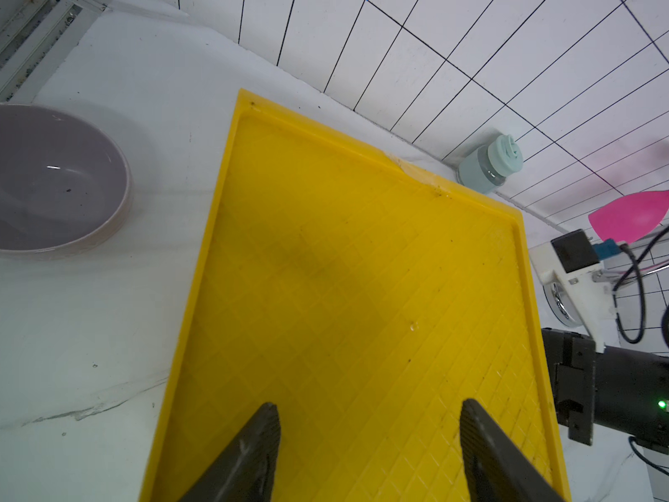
**Question:** If I'm the end effector, what's the offset to the bowl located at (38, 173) from my fingertips? Answer in a sentence.
**Answer:** 11.2 inches to the left, 1.4 inches up and 7.3 inches forward to get there.

